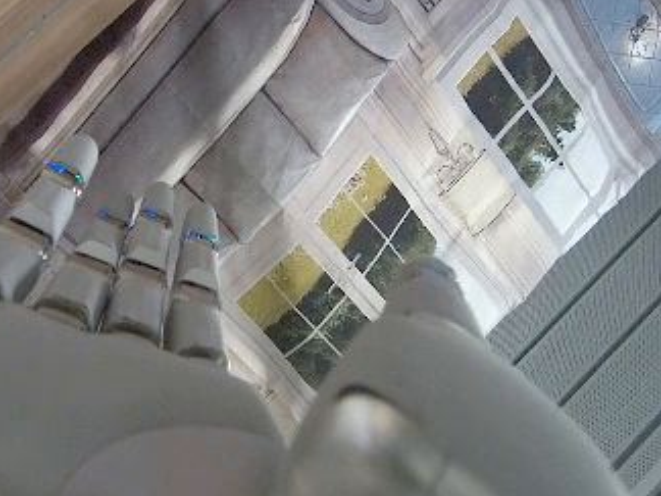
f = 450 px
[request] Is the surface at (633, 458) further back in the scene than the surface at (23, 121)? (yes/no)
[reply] Yes.
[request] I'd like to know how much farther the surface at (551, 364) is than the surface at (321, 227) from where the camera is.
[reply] 0.95 metres.
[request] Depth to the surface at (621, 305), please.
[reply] 1.78 metres.
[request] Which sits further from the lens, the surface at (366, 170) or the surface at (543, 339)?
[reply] The surface at (543, 339).
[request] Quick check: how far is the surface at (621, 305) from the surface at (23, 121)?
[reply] 1.82 metres.
